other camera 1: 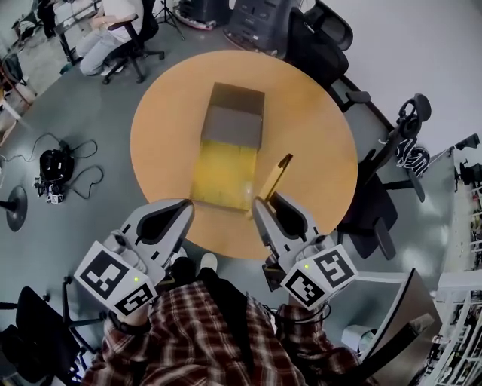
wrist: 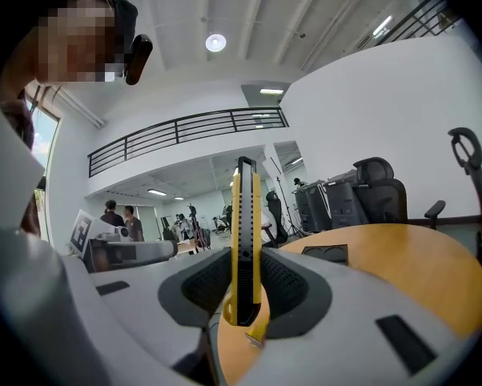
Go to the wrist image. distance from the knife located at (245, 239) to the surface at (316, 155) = 3.26 metres
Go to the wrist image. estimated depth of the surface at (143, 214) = 4.80 metres
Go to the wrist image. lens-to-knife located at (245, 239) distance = 0.10 metres
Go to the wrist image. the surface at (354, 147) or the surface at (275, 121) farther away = The surface at (275, 121)
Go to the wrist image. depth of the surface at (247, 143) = 2.99 metres
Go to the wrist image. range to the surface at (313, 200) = 2.22 metres
